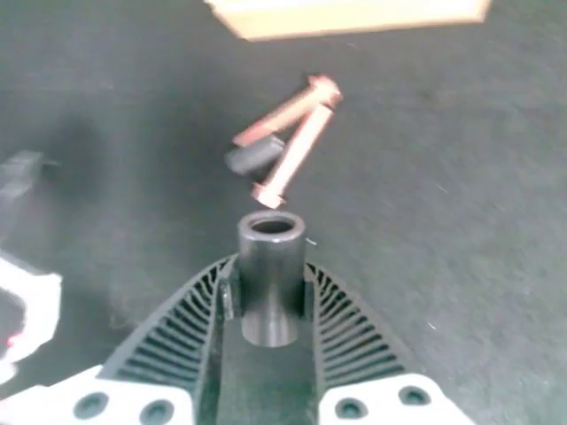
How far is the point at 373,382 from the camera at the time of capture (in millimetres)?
77

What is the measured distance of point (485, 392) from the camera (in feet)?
0.759

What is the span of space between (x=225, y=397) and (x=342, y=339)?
0.697 ft

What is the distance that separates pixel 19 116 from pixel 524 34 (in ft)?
1.253

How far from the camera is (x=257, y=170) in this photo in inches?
10.91

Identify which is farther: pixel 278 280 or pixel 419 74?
pixel 419 74

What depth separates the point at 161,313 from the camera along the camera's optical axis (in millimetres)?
99

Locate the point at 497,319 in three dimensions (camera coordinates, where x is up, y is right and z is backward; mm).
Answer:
(-62, 118, -232)

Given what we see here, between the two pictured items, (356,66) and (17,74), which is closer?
(356,66)

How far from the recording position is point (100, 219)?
12.20 inches

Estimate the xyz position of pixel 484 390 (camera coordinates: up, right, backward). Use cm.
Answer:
(-10.3, 11.0, -23.2)

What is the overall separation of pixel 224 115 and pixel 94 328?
18.9 centimetres

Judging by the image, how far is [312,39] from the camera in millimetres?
272

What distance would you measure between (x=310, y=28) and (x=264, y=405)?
9.84 inches

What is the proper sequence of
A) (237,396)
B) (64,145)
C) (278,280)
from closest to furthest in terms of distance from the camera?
(278,280) → (237,396) → (64,145)

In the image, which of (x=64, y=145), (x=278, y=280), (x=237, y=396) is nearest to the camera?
(x=278, y=280)

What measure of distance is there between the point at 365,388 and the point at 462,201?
191 mm

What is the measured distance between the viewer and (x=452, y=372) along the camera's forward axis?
23.7cm

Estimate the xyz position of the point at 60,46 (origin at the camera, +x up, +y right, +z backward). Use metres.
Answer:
(0.138, -0.192, -0.331)

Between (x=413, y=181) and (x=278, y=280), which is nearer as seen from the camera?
(x=278, y=280)

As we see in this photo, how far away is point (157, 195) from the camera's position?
29.8 cm

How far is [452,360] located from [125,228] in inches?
9.57

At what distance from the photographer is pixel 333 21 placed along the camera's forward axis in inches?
9.83
